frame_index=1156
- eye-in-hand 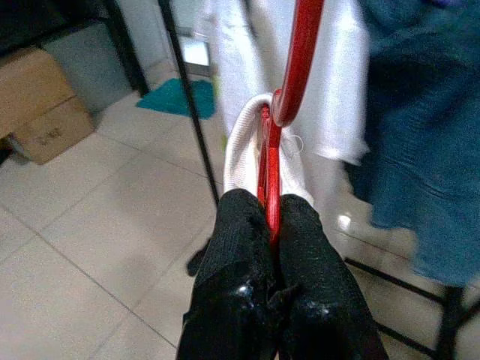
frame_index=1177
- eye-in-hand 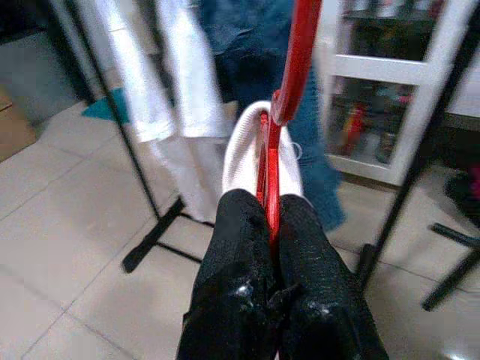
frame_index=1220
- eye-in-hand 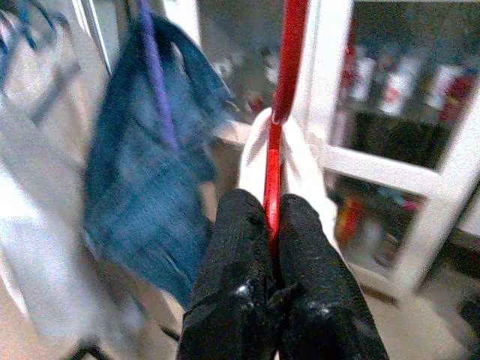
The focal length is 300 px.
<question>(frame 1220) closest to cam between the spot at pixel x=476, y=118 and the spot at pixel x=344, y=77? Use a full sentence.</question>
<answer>Of the spot at pixel x=476, y=118 and the spot at pixel x=344, y=77, nearest the camera position is the spot at pixel x=476, y=118.</answer>
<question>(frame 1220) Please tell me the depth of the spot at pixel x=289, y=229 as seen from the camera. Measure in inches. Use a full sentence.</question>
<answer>By my estimate, the spot at pixel x=289, y=229 is 3.0 inches from the camera.</answer>
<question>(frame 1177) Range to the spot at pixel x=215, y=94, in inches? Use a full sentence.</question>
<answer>The estimated depth of the spot at pixel x=215, y=94 from the camera is 17.0 inches.</answer>
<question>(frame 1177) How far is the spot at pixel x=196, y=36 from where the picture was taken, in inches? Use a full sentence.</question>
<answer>The distance from the camera to the spot at pixel x=196, y=36 is 15.0 inches.</answer>
